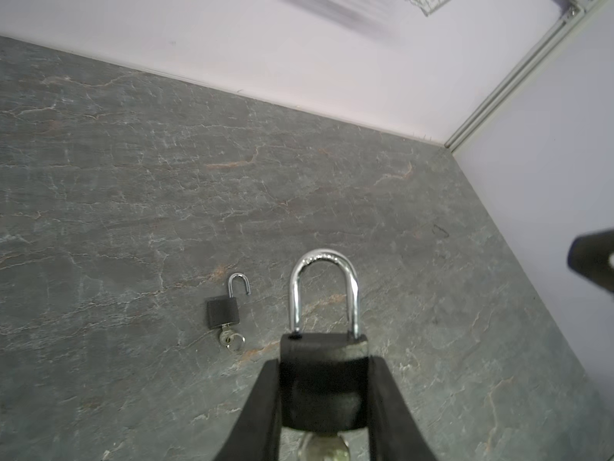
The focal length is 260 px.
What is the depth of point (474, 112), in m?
0.773
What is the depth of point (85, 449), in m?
0.211
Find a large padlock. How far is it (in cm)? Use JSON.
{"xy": [323, 377], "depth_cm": 8.7}
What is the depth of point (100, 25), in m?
0.418
